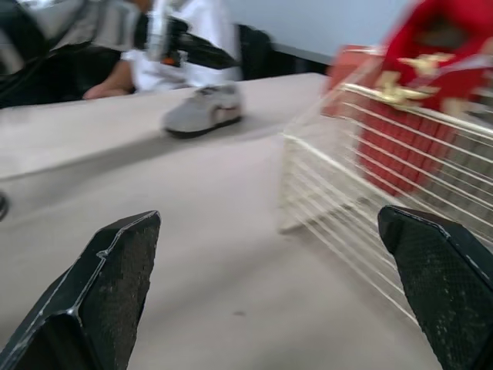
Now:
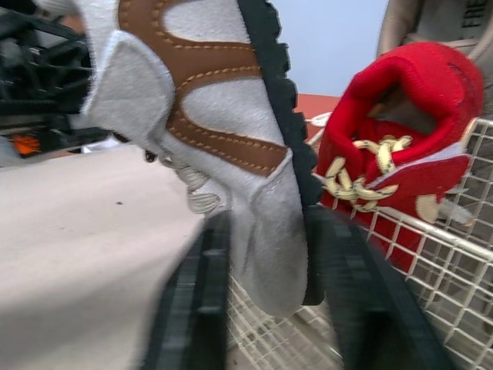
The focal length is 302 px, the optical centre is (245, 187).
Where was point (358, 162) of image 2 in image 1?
[411, 74]
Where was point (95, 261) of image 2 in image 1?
[179, 168]
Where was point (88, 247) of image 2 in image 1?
[172, 158]
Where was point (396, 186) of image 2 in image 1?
[439, 87]
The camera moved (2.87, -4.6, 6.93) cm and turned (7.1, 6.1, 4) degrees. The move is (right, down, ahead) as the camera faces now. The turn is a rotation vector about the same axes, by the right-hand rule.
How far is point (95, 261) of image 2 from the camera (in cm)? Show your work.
Same point in image 1: (179, 168)
Lens distortion: small
Corrected for the turn = (179, 168) rotated by (-7.1, -6.1, -4) degrees = (144, 211)
Disparity in y = 211 − 261 = -50 px
Pixels from centre = 211 − 187 = 24 px
Depth = (focal length × move down − pixels from centre × move ahead) ÷ disparity = (302 × (-4.6) − 24 × 6.93) ÷ (-50) = (-1389.2 − 166.32) ÷ (-50) = -1555.52 ÷ (-50) = 31.1 cm
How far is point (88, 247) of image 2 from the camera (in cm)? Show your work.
Same point in image 1: (172, 158)
Lens distortion: small
Corrected for the turn = (172, 158) rotated by (-7.1, -6.1, -4) degrees = (137, 202)
Disparity in x = 137 − 88 = 49 px
Pixels from centre = 137 − 245 = -108 px
Depth = (focal length × move right − pixels from centre × move ahead) ÷ disparity = (302 × 2.87 − (-108) × 6.93) ÷ 49 = (866.74 − (-748.44)) ÷ 49 = 1615.18 ÷ 49 = 33.0 cm
